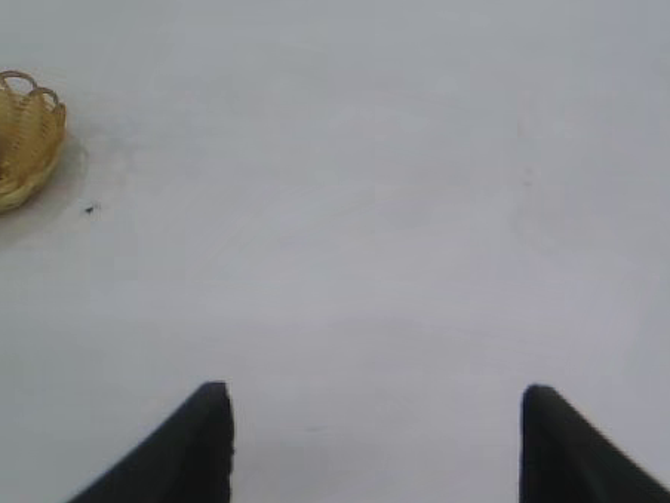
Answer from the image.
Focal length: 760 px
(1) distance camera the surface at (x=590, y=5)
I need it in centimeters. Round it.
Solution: Approximately 56 cm.
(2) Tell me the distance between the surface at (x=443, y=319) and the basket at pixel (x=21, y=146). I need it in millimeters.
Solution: roughly 266 mm
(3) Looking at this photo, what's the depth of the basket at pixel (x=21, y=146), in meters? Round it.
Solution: Somewhere near 0.46 m.
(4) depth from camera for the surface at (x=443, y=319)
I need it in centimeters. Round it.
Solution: Estimated at 38 cm.
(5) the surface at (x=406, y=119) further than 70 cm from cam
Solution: No.
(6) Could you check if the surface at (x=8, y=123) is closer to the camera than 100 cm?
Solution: Yes.
